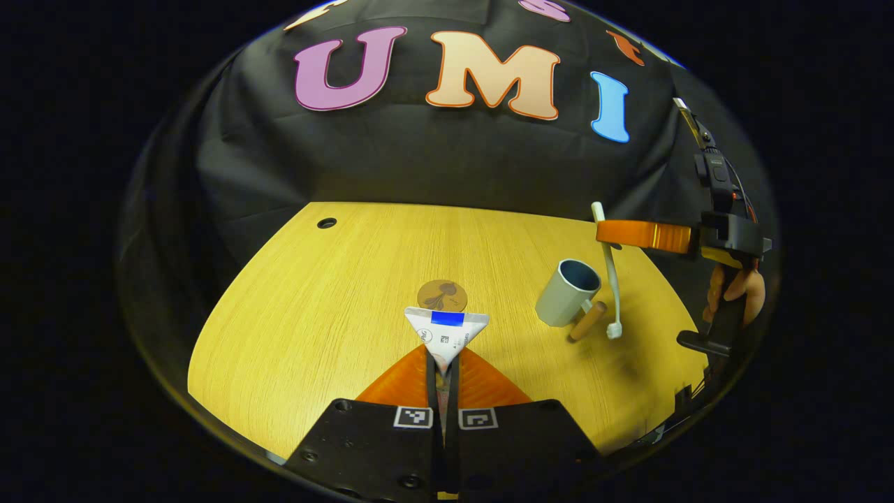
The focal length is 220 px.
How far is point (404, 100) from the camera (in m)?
0.40
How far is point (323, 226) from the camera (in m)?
0.52
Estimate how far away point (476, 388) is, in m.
0.09
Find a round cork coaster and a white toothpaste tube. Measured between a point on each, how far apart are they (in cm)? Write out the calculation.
Round cork coaster: pixel (442, 295), depth ≈ 37.6 cm
White toothpaste tube: pixel (445, 329), depth ≈ 12.8 cm
Difference across the image ≈ 2.7 cm
Depth difference = 37.6 − 12.8 = 24.8 cm
Straight-line distance = √(difference across the image² + depth difference²) = √(2.7² + 24.8²) = 24.9 cm
